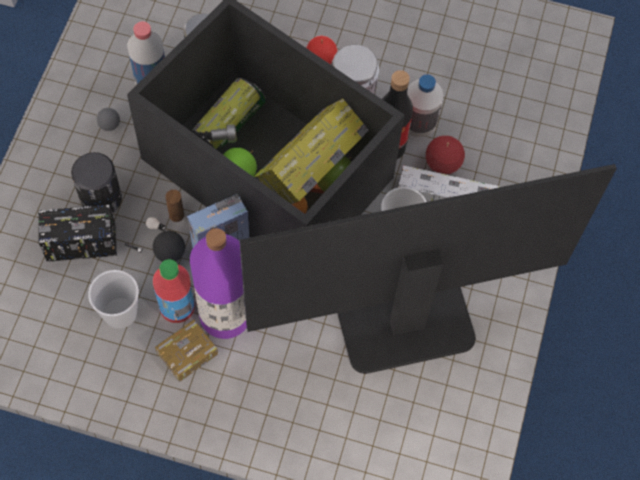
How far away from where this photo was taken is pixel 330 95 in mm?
2070

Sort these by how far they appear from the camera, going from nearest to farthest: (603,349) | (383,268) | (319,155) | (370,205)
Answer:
(383,268) < (319,155) < (370,205) < (603,349)

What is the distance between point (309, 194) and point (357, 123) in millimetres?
181

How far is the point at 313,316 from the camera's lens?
194.3 cm

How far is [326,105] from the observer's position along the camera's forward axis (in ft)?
6.92

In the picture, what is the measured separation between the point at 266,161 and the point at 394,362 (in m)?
0.45

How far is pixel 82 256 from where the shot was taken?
2.08 m

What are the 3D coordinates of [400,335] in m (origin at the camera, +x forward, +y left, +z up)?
(2.037, -0.137, -0.162)

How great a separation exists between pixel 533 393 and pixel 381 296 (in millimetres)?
1075

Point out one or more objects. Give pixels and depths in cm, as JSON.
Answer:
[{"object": "ball", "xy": [168, 246], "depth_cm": 204.7}, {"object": "cylinder", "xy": [175, 205], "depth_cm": 206.9}]

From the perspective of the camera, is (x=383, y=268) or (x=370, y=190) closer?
(x=383, y=268)

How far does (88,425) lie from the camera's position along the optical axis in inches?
77.41

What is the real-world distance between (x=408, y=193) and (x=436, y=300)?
0.19 m

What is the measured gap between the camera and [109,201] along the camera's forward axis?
208.6cm

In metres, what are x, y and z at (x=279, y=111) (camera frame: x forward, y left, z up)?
(2.227, 0.075, 0.239)

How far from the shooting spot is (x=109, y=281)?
2.01 m

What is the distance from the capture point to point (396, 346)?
202.8 cm
